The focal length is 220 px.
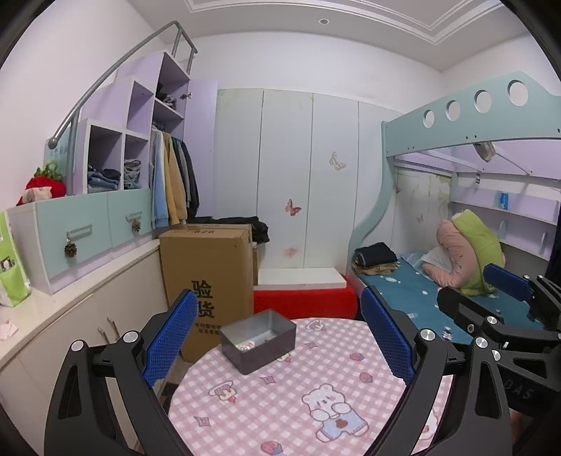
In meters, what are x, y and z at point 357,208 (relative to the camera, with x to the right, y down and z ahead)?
(0.664, -0.208, 1.706)

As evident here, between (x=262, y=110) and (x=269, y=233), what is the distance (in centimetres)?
98.7

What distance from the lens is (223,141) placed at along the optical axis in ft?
5.067

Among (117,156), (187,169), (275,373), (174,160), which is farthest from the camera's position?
(187,169)

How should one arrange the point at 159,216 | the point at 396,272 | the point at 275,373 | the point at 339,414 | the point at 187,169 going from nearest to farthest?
the point at 339,414 < the point at 275,373 < the point at 159,216 < the point at 187,169 < the point at 396,272

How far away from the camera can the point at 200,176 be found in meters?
1.522

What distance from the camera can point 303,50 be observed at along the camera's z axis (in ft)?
4.565

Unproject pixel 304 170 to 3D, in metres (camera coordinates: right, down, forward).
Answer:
(0.212, -0.495, 1.629)

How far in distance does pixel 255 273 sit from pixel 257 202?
56.1 cm

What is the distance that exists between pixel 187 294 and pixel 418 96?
2.476 meters

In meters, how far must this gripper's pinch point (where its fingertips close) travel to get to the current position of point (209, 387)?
0.341

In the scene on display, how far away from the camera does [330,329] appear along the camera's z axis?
511 mm

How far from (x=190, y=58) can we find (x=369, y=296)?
206.7cm

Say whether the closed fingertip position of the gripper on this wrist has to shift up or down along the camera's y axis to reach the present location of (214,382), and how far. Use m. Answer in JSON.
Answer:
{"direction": "down", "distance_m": 0.252}

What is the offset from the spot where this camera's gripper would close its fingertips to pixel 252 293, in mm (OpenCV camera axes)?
(-152, 345, 1216)

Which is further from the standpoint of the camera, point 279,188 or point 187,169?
point 279,188

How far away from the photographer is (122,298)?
26.10 inches

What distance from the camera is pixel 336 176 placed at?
1647 mm

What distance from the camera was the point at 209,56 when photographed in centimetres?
135.6

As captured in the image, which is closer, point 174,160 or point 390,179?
point 174,160

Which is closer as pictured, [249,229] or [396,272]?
[249,229]

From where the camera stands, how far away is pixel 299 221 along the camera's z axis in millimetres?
1714

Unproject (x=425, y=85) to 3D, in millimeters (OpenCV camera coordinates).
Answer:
(1576, -1571, 1468)

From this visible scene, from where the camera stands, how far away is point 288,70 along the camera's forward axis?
1.438m

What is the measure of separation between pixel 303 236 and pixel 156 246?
1124 millimetres

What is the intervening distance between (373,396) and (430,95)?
2.571 meters

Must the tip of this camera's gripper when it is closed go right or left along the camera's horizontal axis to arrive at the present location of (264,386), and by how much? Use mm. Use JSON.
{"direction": "left", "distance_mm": 24}
